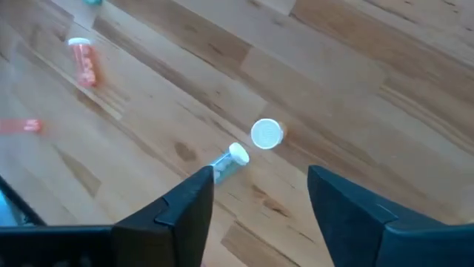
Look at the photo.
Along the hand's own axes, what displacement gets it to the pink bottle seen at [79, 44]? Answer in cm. left: 23.9, then up: 5.7, then forward: 25.9
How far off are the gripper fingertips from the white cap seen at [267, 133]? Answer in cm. 10.1
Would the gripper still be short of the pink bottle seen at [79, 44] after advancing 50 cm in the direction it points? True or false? false
